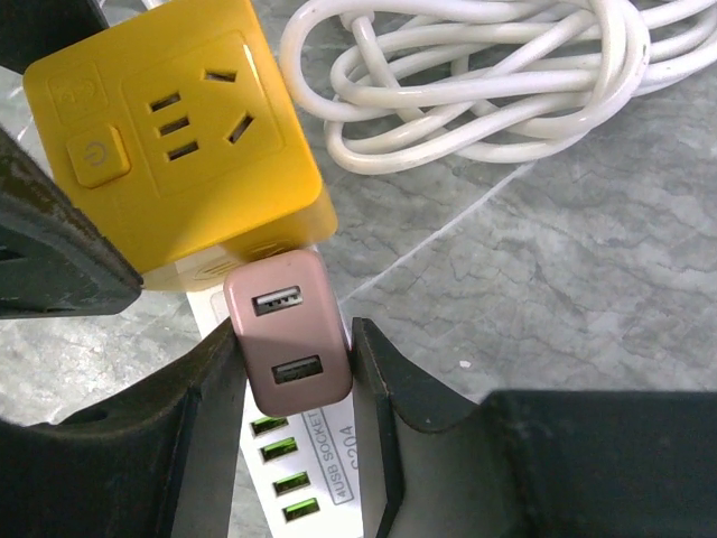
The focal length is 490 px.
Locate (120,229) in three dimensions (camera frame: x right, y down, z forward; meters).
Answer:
(-0.054, -0.009, 0.107)

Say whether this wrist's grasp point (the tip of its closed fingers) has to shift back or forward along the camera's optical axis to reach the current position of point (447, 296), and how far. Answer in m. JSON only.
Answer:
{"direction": "forward", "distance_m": 0.052}

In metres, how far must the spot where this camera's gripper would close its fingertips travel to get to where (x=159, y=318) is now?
0.081

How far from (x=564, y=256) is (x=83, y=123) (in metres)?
0.177

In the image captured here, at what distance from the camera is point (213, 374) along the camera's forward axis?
10.1cm

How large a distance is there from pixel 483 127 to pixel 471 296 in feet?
0.217

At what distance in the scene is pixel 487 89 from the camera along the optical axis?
166 millimetres

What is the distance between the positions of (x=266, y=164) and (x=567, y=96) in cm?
12.4

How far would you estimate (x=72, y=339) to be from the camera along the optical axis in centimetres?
19.4

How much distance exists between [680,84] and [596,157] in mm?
46

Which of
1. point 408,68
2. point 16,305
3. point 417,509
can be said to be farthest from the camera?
point 408,68

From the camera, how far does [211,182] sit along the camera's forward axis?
0.107m

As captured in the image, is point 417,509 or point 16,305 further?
point 16,305

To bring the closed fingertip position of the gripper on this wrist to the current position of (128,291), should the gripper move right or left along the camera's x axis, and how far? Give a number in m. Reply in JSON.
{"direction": "left", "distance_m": 0.033}

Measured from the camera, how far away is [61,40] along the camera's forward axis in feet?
0.387

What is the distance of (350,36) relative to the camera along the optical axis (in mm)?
204

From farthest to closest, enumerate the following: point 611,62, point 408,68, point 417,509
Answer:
point 408,68 > point 611,62 > point 417,509

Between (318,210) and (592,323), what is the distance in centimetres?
13.9

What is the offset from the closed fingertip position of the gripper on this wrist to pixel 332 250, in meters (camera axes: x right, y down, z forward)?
(0.006, -0.026, 0.051)

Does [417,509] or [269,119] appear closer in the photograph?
[417,509]

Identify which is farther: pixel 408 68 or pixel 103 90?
pixel 408 68

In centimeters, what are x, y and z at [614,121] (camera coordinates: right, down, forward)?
(10.4, -6.0, 20.6)

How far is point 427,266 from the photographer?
201 mm

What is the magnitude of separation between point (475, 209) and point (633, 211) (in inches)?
2.50

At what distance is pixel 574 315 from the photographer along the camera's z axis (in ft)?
0.661

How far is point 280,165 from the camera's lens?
0.354 feet

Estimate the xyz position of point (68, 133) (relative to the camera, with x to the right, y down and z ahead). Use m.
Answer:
(-0.068, -0.032, 0.108)
